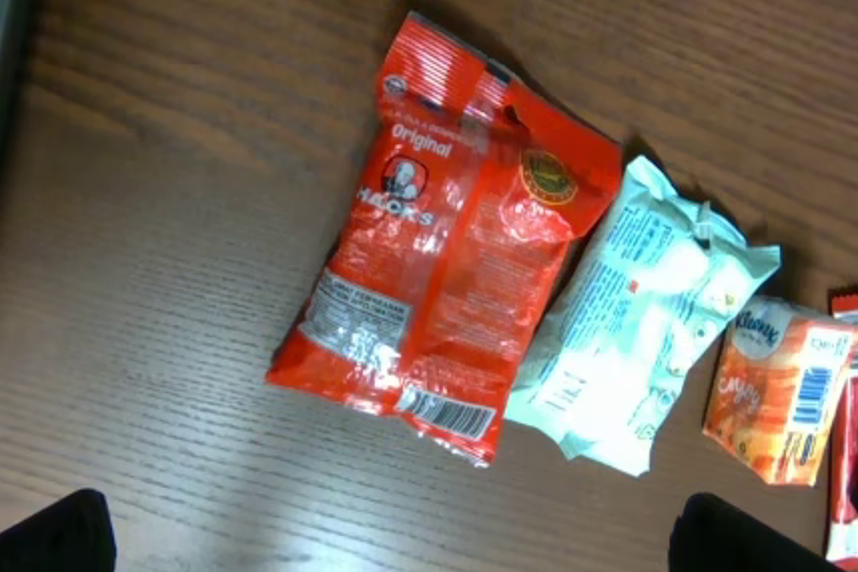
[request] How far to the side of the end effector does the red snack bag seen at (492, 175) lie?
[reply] My estimate is 4 cm to the right.
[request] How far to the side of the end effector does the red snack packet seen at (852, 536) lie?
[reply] My estimate is 24 cm to the right.
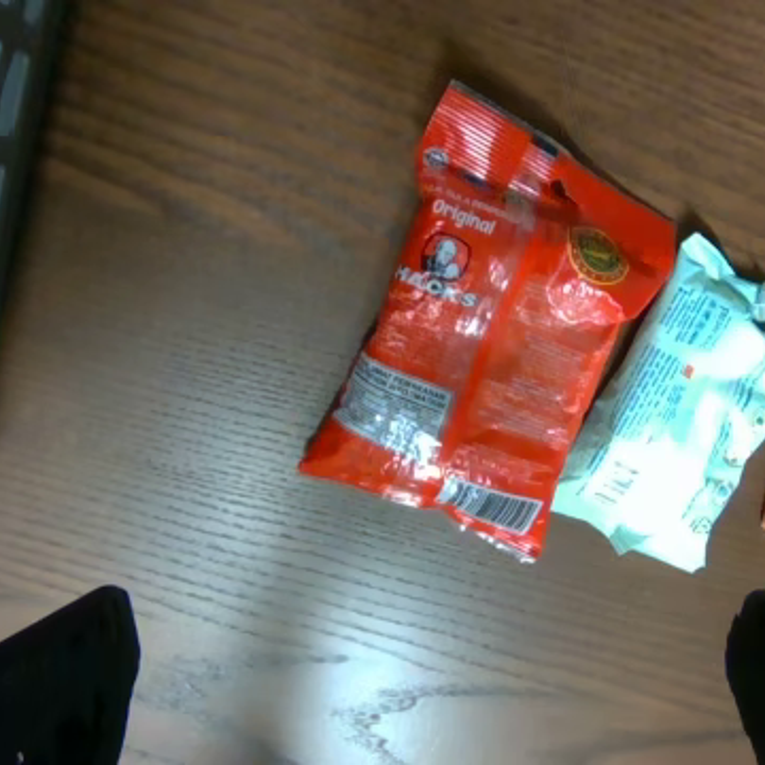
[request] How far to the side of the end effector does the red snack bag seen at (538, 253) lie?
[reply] My estimate is 4 cm to the right.
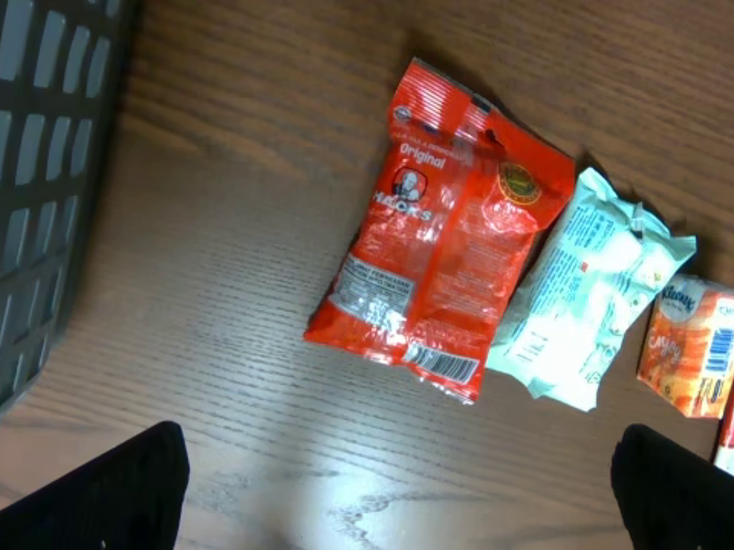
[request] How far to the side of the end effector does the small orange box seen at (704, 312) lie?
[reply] My estimate is 17 cm to the right.
